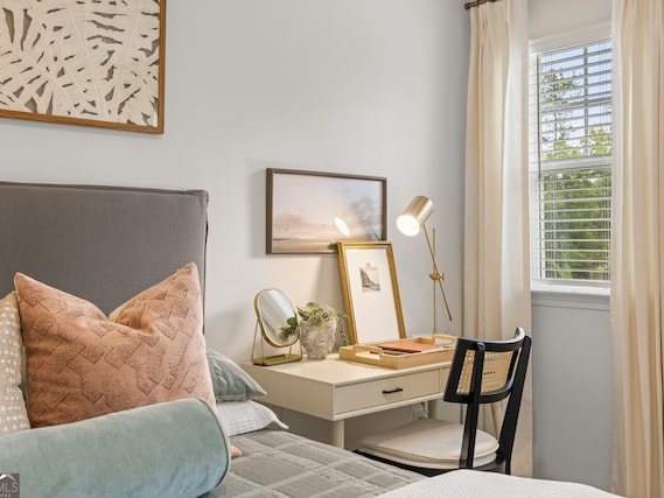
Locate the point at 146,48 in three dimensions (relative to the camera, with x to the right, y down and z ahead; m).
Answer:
(-0.67, -0.72, 2.39)

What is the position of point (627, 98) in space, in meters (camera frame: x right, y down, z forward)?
(1.29, -0.66, 2.94)

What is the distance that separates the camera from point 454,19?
11.7 feet

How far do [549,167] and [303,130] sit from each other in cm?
131

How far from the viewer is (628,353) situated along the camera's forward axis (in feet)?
9.51

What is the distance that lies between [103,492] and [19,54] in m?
1.52

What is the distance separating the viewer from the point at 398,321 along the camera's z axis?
3.14 m

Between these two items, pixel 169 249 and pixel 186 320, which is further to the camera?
pixel 169 249

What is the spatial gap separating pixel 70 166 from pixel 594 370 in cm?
244

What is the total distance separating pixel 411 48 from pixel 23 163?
1994mm

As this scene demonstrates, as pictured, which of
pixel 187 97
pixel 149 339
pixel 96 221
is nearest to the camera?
pixel 149 339

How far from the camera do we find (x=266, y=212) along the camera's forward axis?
2765 millimetres

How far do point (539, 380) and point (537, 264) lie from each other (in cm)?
59

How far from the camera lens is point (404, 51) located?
3.33 meters

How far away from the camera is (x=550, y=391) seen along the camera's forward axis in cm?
330

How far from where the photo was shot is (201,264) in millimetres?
2393

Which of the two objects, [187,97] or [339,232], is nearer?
[187,97]

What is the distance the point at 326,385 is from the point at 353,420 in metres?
0.74

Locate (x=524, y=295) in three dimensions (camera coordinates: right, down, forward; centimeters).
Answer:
(94, 23, 329)

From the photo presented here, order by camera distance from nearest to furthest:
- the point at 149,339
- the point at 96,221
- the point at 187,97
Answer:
the point at 149,339 → the point at 96,221 → the point at 187,97

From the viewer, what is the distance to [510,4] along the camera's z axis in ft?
11.0

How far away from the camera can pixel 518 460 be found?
3310 millimetres
